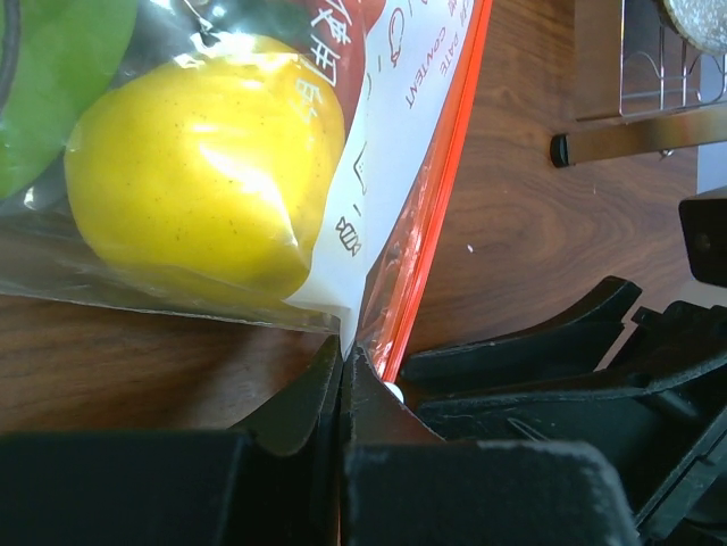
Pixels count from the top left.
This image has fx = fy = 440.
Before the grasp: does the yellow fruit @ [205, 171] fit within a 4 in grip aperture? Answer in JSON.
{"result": true}
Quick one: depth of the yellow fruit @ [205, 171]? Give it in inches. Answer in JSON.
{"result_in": 3.8}
